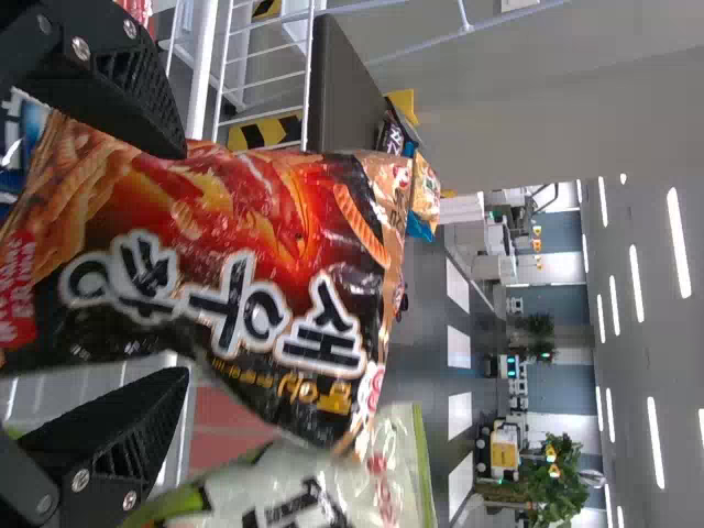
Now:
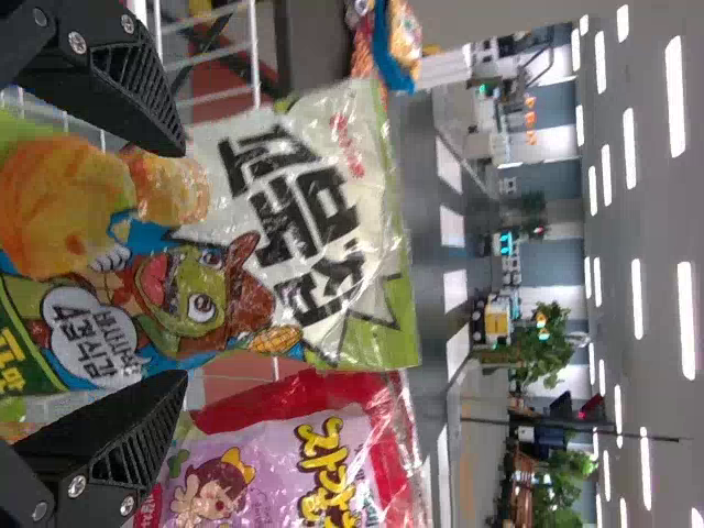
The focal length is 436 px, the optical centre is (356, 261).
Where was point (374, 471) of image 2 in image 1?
out of view
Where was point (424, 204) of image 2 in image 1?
[430, 323]
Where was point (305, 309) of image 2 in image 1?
out of view
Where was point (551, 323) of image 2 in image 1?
[562, 458]
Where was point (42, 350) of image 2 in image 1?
out of view
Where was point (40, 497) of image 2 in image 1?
on the gripper
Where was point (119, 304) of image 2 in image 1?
out of view
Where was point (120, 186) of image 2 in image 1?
out of view
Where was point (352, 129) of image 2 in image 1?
[394, 478]
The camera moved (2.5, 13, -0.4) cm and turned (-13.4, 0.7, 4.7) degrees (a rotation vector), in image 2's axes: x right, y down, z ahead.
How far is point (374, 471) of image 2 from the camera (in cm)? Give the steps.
In image 1: out of view, so can't triangulate
Depth: about 22.8 cm
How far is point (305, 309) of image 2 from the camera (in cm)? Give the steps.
In image 1: out of view, so can't triangulate
Depth: about 21.7 cm
